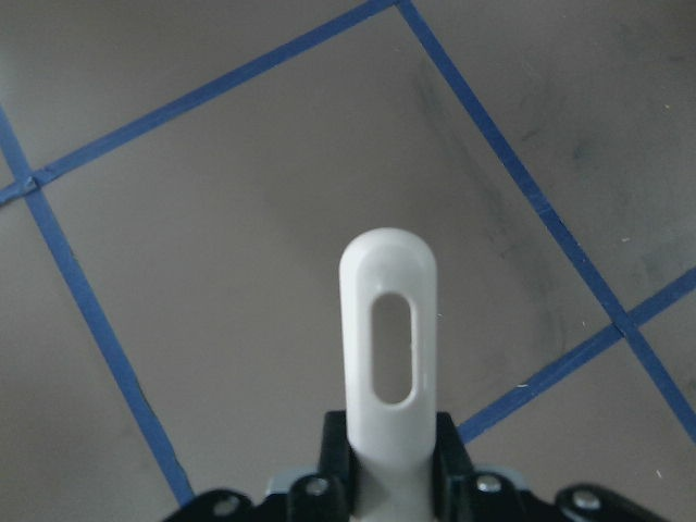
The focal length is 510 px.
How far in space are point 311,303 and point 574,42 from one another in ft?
0.743

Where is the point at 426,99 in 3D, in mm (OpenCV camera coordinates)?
(46, -96, 298)

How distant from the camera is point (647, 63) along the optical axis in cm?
30.9

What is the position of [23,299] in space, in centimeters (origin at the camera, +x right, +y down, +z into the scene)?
(-17.3, 2.0, 26.7)

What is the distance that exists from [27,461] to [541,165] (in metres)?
0.317

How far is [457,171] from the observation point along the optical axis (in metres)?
0.291

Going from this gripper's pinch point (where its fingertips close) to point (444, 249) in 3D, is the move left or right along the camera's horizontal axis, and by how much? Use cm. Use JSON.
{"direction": "right", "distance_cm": 4.1}

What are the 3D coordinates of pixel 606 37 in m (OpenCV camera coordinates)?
(0.159, -0.139, 0.311)

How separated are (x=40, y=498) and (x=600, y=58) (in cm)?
39.6

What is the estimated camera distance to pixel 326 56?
30.1cm

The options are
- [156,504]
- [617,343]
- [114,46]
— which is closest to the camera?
[156,504]

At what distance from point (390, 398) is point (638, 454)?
0.149m

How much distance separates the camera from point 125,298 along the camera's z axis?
269 mm

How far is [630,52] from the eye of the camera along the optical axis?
310 mm

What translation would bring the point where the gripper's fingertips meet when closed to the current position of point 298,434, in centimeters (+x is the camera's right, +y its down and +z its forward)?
(-3.8, 3.1, 10.0)

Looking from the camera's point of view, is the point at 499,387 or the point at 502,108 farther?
the point at 502,108

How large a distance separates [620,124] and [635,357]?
0.137 metres

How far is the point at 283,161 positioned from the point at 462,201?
105 millimetres

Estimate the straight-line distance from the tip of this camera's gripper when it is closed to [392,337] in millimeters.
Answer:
71

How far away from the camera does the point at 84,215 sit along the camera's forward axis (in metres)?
0.277

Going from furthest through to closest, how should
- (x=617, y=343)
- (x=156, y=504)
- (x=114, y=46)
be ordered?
(x=114, y=46) → (x=617, y=343) → (x=156, y=504)

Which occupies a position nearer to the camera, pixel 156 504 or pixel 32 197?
pixel 156 504

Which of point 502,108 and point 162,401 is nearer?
point 162,401

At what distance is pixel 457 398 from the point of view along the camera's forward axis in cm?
26.7

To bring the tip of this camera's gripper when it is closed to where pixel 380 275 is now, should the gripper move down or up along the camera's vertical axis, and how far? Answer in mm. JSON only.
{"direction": "up", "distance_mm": 54}

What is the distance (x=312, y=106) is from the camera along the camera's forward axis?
11.59 inches

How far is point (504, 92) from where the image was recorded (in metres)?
0.301
